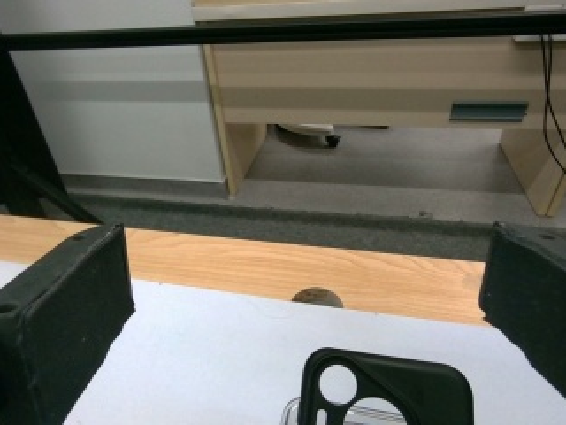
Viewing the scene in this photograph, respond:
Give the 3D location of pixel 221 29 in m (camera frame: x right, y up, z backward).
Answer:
(-0.147, 0.439, -0.913)

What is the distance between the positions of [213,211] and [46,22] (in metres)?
0.89

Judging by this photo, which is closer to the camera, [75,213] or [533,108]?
[533,108]

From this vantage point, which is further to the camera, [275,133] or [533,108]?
[275,133]

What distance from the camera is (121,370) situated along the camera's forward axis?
0.29 metres

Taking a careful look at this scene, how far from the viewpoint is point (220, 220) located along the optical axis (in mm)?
1512

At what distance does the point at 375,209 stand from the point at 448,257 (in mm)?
331

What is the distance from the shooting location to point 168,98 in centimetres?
139.2

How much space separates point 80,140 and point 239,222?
77.2 centimetres

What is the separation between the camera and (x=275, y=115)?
1.39 m

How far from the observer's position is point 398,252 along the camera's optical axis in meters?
1.31

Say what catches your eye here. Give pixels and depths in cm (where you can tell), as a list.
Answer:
- clear tray (292, 408)
- phone case (388, 383): 18.0 cm
- wooden desk (393, 80): 122.4 cm

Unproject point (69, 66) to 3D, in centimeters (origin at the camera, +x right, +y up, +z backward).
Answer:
(-79.6, 54.5, -140.0)

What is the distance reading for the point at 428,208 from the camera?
149.3cm

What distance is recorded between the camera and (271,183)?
170.5 cm

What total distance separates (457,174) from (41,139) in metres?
1.64

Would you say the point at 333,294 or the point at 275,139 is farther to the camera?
the point at 275,139

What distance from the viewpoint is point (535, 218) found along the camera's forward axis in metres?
1.40
